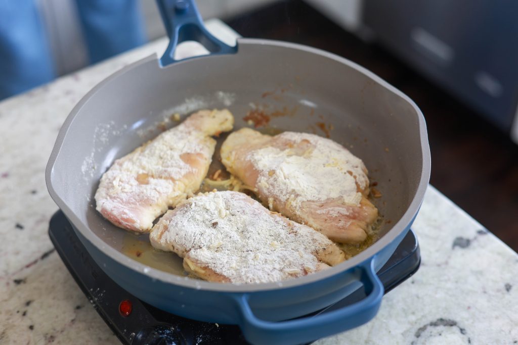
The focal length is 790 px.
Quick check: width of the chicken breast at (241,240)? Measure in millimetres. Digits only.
68
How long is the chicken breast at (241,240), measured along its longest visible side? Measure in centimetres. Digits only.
15.1
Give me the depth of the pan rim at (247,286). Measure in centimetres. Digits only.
51.3
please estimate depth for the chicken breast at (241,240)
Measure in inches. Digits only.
24.3
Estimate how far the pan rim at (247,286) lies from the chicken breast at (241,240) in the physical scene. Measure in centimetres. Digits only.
10.6
